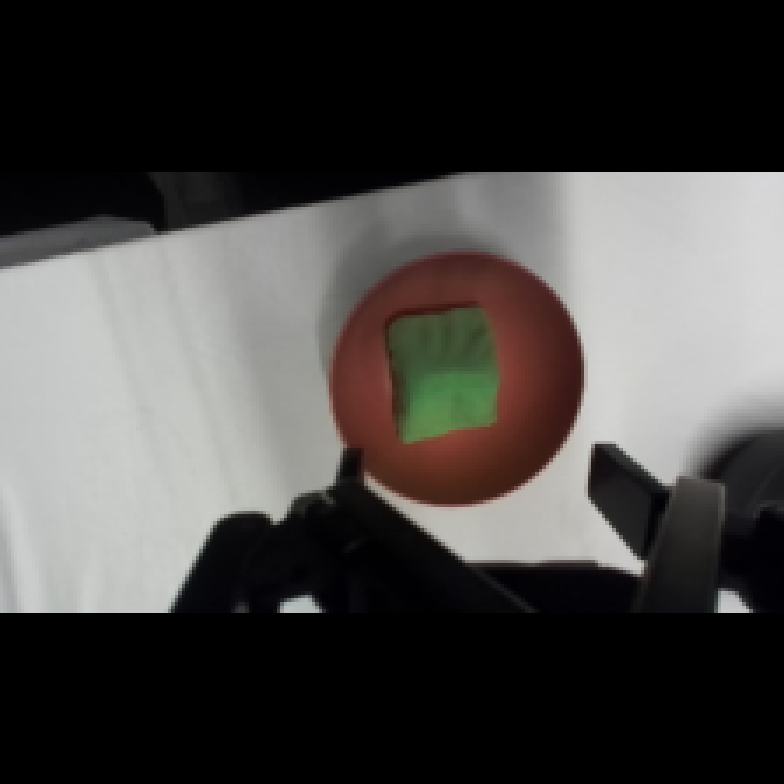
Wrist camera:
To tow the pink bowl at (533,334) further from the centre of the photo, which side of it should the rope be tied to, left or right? right
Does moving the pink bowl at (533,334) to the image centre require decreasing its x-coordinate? yes
